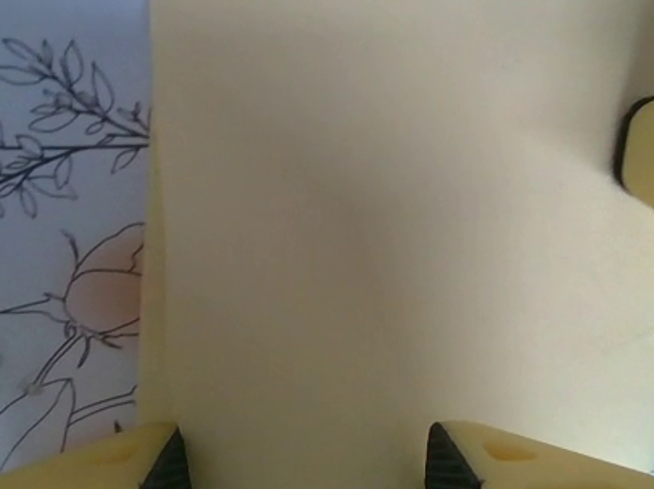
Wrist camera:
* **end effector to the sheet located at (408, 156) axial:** 23 mm
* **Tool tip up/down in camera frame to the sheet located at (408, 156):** Up
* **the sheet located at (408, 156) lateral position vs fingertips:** 15 mm to the right
